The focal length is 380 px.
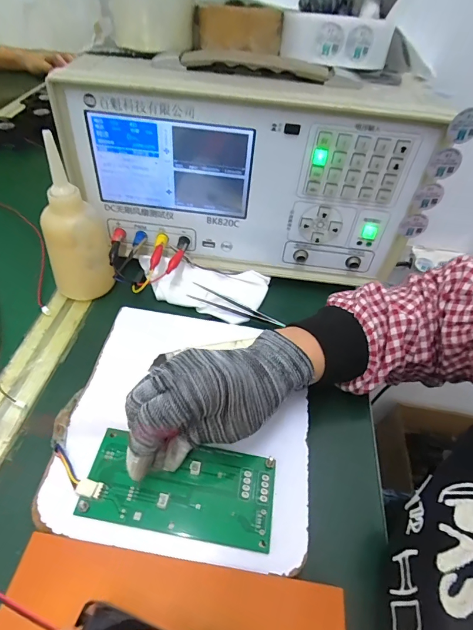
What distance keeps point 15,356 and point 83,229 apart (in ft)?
0.455

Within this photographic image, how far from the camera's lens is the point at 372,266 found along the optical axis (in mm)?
431

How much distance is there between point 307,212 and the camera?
394 millimetres

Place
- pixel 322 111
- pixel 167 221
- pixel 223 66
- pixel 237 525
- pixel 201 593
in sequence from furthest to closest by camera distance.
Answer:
pixel 167 221 > pixel 223 66 > pixel 322 111 > pixel 237 525 > pixel 201 593

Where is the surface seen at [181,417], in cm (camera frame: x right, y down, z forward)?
(-3.5, 6.5, 23.4)

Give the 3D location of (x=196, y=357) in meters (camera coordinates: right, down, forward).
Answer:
(-0.027, 0.029, 0.250)

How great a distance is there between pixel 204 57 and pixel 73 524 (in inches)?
16.03

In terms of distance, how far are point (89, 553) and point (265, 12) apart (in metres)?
0.466

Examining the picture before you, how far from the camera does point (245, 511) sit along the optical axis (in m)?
0.263

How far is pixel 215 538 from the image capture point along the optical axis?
0.250 m

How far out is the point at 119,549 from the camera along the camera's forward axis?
236 millimetres

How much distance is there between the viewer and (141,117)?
0.346 meters

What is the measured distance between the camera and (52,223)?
357mm

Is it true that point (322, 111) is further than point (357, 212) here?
No

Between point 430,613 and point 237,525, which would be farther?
point 237,525

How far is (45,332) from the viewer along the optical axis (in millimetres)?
379

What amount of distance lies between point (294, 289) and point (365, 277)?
0.268ft

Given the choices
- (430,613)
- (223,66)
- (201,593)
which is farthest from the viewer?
(223,66)

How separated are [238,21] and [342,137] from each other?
14.5 cm

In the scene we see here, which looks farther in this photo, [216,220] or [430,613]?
[216,220]

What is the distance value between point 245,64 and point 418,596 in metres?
0.422

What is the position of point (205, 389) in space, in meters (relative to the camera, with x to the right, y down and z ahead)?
(-0.020, 0.047, 0.235)

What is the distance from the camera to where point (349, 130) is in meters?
0.335
